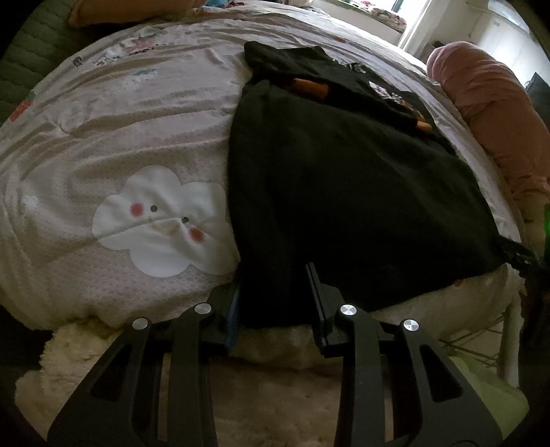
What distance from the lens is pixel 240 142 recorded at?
0.486 feet

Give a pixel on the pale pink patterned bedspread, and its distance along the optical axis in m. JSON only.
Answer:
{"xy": [103, 137], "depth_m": 0.132}

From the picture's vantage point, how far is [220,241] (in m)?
0.121

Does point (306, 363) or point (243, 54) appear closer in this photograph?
point (306, 363)

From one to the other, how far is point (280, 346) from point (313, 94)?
26.2 cm

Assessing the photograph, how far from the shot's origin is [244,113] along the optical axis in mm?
162

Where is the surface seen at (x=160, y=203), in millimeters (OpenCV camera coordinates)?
(-72, -10, 121)

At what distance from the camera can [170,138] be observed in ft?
0.484

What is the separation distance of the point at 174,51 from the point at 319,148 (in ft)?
1.067

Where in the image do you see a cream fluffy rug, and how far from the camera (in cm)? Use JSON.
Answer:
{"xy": [275, 395], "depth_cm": 9.6}

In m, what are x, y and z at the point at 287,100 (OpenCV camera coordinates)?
(0.012, -0.117, 0.186)

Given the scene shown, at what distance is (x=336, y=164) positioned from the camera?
16.1 cm

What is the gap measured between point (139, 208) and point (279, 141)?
0.367 feet

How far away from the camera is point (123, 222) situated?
0.108 metres

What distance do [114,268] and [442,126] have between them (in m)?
0.651

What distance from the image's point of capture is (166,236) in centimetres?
11.3

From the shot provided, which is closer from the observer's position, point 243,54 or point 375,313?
point 375,313

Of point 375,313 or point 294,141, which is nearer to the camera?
point 375,313

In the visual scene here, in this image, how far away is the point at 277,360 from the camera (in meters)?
0.105
